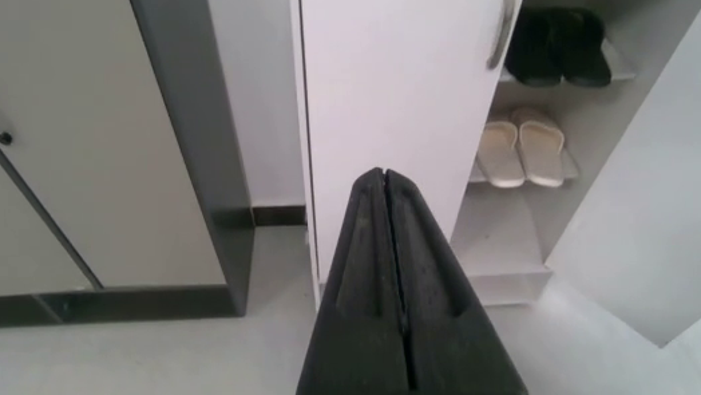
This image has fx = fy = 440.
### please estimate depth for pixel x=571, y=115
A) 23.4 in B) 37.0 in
B)

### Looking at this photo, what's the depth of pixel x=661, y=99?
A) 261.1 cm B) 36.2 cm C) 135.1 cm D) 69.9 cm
D)

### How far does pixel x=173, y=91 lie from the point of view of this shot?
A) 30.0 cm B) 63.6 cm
B)

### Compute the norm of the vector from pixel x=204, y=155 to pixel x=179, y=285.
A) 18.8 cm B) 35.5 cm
B)

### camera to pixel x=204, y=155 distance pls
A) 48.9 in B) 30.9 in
B)

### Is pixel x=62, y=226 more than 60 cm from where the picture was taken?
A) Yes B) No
A)

